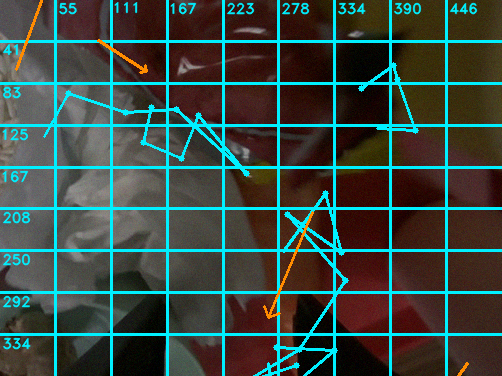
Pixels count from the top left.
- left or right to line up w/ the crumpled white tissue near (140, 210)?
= left
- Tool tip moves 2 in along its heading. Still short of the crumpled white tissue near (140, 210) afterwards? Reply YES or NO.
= NO
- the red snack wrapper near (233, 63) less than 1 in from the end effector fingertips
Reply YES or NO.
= NO
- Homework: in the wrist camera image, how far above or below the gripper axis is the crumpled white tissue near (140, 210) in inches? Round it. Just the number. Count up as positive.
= 1
